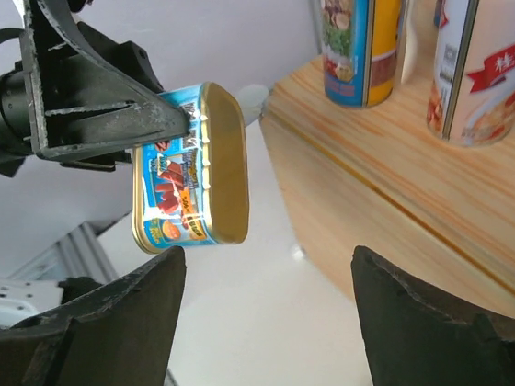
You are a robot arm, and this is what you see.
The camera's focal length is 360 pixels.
lateral correction for the tall can located at (360, 20) = Right 6.7 cm.
forward reach from fingertips to the tall can located at (360, 20) = 19.3 cm.
